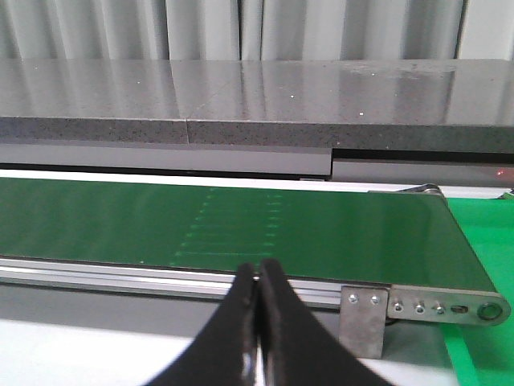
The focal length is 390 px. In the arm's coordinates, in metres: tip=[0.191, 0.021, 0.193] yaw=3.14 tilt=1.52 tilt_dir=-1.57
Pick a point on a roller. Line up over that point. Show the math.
Roller: at (487, 310)
Where the gripper would land: below the image
Error right in the image ≈ 0.161 m
Error up in the image ≈ 0.131 m
Image right, in the arm's axes = (cos(yaw), sin(yaw)) = (cos(3.14), sin(3.14)) = (-1.000, 0.002)
Image up, in the arm's axes = (-sin(yaw), cos(yaw)) = (-0.002, -1.000)
Move = error right · image right + error up · image up = 0.161 · (-1.000, 0.002) + 0.131 · (-0.002, -1.000) = (-0.161, -0.131) m
New position = tip + move = (0.191, 0.021) + (-0.161, -0.131) = (0.030, -0.110) m
Length of the move = √((-0.161)² + (-0.131)²) = 0.208 m
Lined up to begin with (within 0.02 m)? 0.208 ≥ 0.02, so no
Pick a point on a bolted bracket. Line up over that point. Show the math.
Bolted bracket: at (361, 309)
Where the gripper would land: below the image
Error right in the image ≈ 0.076 m
Error up in the image ≈ 0.144 m
Image right, in the arm's axes = (cos(yaw), sin(yaw)) = (cos(3.14), sin(3.14)) = (-1.000, 0.002)
Image up, in the arm's axes = (-sin(yaw), cos(yaw)) = (-0.002, -1.000)
Move = error right · image right + error up · image up = 0.076 · (-1.000, 0.002) + 0.144 · (-0.002, -1.000) = (-0.076, -0.144) m
New position = tip + move = (0.191, 0.021) + (-0.076, -0.144) = (0.115, -0.123) m
Length of the move = √((-0.076)² + (-0.144)²) = 0.163 m
Lined up to begin with (within 0.02 m)? 0.163 ≥ 0.02, so no
